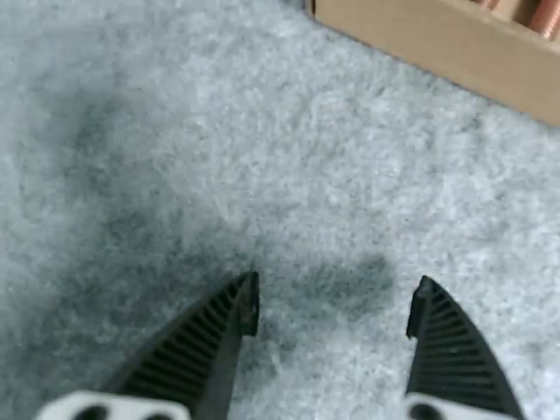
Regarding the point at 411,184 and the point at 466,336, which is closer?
the point at 466,336

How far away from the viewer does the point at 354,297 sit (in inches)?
5.16

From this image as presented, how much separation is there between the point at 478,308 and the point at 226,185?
0.306 feet

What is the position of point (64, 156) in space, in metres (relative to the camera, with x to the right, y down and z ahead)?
(-0.083, -0.020, 0.146)

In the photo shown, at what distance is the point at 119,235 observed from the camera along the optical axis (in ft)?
0.458

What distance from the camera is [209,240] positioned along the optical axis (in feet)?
0.451

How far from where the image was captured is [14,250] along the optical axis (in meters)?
0.141

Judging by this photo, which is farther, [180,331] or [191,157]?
[191,157]

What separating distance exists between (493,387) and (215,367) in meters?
0.058

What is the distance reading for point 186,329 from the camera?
0.320 ft

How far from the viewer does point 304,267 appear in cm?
13.4

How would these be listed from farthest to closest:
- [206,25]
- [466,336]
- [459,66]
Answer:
[206,25] → [459,66] → [466,336]

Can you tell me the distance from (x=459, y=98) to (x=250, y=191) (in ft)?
0.262

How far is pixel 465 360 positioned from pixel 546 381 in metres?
0.059

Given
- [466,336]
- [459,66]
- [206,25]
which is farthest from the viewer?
[206,25]

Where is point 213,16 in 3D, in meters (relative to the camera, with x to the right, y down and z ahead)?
(-0.029, -0.073, 0.150)

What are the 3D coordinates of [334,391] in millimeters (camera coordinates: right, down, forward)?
(14, 58, 127)

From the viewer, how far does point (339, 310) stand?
131 mm

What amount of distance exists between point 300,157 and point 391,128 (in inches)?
1.31

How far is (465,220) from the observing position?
13.2 cm

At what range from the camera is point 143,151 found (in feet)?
0.472

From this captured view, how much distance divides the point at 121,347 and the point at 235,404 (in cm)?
4.3
